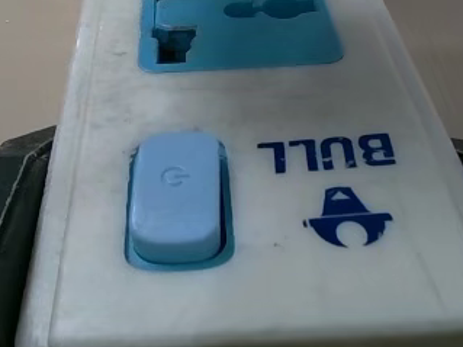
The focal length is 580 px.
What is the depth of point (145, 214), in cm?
6.5
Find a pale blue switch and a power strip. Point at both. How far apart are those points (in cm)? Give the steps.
Pale blue switch: pixel (176, 212), depth ≈ 6.5 cm
Power strip: pixel (356, 253), depth ≈ 6.3 cm
Offset across the image ≈ 2.0 cm
Depth offset = 6.5 - 6.3 = 0.2 cm
Straight-line distance = √(offset across the image² + depth offset²) = √(2.0² + 0.2²) = 2.0 cm
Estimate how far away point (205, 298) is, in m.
0.061
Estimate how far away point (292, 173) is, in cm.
7.0
